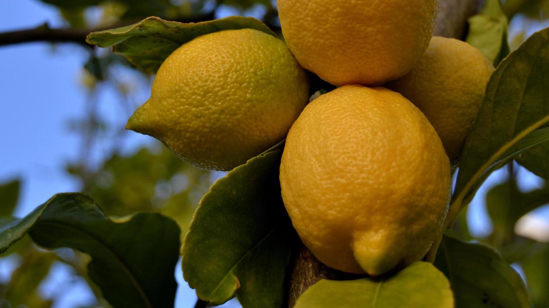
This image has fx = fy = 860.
[request] What is the depth value of point (401, 111)? Tell me briefly.
[reply] The camera is 34.6cm from point (401, 111).
[request] So how far is point (296, 3) from the lemon cluster at (372, 102)? Tell me briefly.
[reply] approx 5.4cm
[request] Estimate how far from the lens the lemon cluster is. Tell me briefly.
[reply] It's 34.9cm away.
[request] From this vantage point, how far off is the leaf at (163, 37)? Tell me briefly.
[reply] Around 40.0cm.
[request] Find the distance between the leaf at (163, 37) and point (339, 223). Tell me briefly.
[reply] They're about 12.6cm apart.
[request] How far off is point (397, 182) from whoever took this picture? Tell me briefly.
[reply] It's 32.6cm away.
[request] How much distance separates the camera from point (296, 3)? Tell me briefly.
[reply] 36.5cm, roughly.
